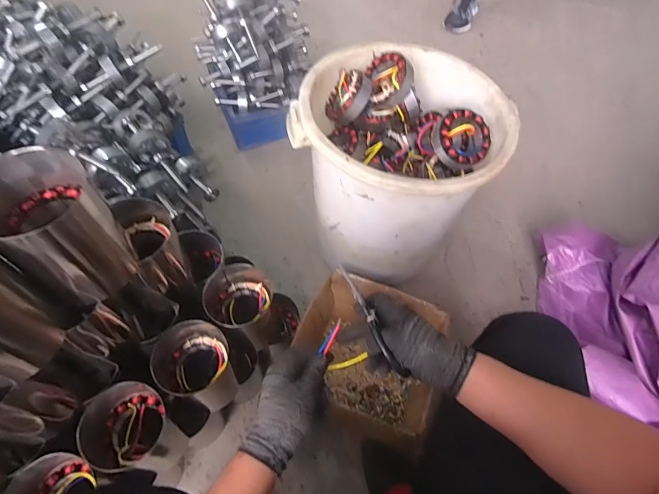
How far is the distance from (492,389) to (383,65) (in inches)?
26.77

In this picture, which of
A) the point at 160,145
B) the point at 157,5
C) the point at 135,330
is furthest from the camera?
the point at 157,5

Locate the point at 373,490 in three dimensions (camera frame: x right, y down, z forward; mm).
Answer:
(92, 504, 816)

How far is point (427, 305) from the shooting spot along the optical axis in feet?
2.929

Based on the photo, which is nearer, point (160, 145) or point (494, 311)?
point (160, 145)

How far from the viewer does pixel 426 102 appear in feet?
2.985

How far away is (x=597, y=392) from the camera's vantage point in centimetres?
80.2

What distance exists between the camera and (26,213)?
486 millimetres

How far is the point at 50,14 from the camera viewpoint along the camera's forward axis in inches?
35.50

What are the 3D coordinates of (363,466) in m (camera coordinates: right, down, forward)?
(0.073, 0.465, 0.836)

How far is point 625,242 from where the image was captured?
118.9cm

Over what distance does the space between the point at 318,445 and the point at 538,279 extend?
0.744m

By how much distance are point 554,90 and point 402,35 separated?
0.706 metres

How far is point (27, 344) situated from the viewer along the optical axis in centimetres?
47.0

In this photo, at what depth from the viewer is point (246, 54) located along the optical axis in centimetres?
112.2

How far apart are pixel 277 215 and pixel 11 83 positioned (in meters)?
0.720

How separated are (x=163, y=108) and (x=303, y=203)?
0.459 metres

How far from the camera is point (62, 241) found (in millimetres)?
452

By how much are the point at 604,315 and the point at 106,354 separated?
1107mm

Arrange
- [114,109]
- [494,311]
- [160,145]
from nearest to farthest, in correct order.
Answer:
1. [160,145]
2. [114,109]
3. [494,311]

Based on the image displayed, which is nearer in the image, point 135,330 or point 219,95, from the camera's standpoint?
point 135,330

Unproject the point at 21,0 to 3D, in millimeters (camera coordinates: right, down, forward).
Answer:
(-713, -571, 927)

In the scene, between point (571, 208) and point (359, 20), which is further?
point (359, 20)
